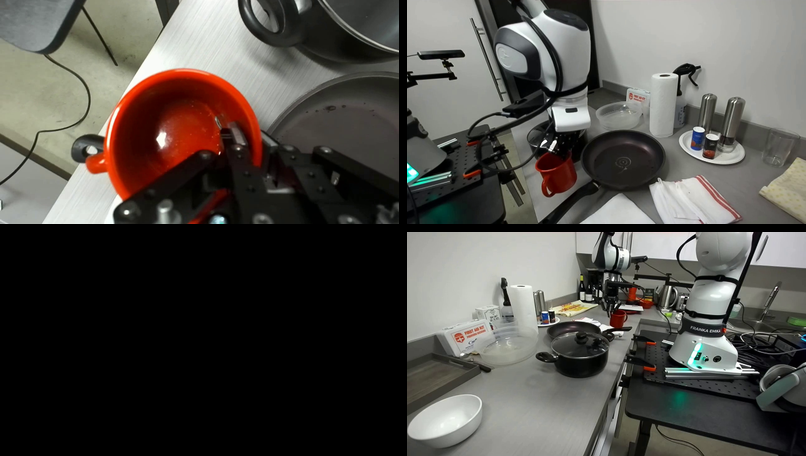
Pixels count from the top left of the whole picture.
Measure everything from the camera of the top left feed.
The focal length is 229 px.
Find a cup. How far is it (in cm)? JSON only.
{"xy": [181, 130], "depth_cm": 20.5}
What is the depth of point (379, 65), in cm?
33.0
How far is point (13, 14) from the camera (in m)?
0.204
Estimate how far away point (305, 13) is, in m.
0.226
